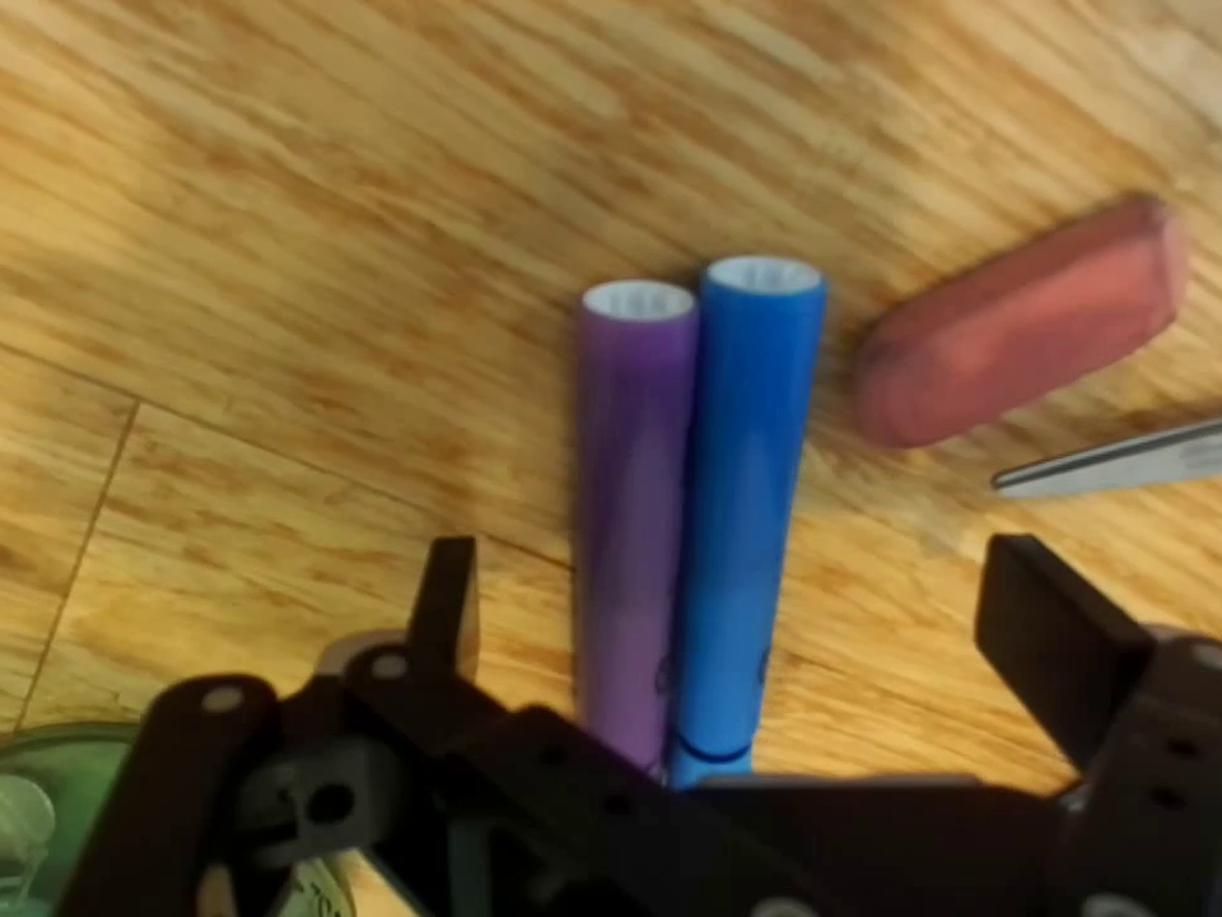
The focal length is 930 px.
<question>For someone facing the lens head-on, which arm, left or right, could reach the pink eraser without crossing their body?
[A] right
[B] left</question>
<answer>[B]</answer>
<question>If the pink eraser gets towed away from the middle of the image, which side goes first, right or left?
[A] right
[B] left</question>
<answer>[A]</answer>
